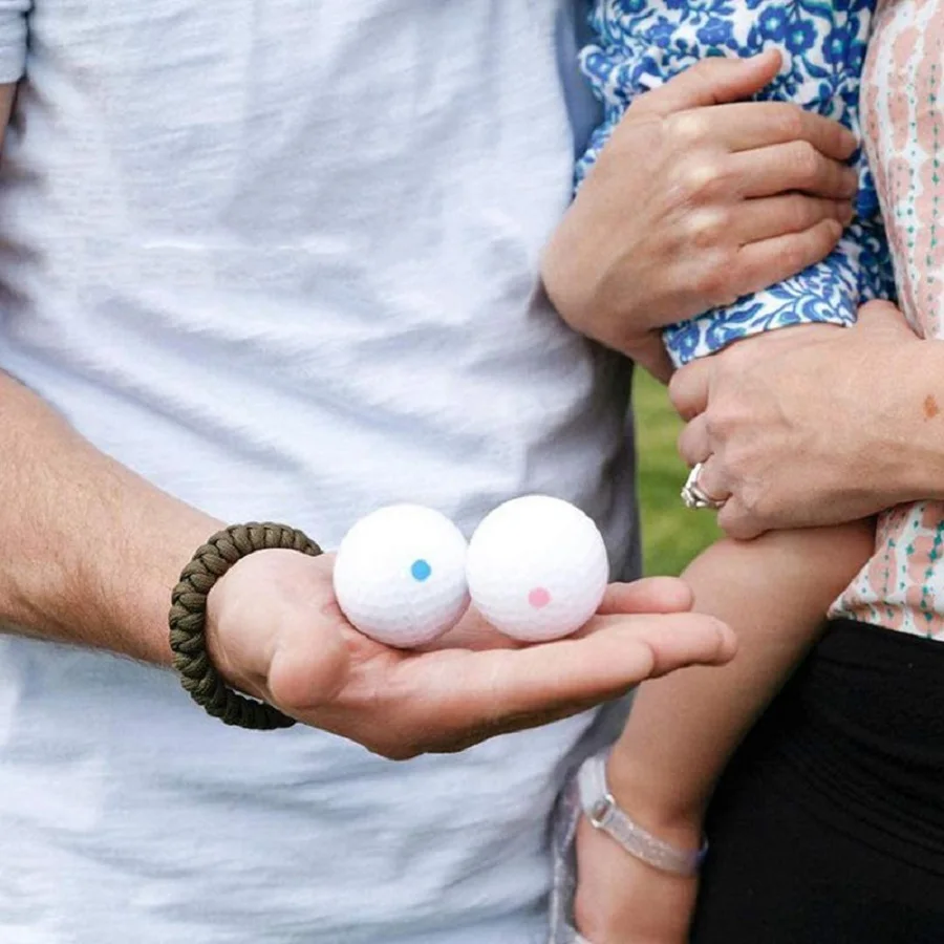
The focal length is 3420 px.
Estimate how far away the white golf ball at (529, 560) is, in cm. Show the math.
Endpoints: (537, 495), (537, 642)
Physical size: about 5.0 cm
Apparent size = 642 - 495 = 147 px
Depth = focal length * physical size / apparent size = 3420 * 5.0 / 147 = 116.3 cm
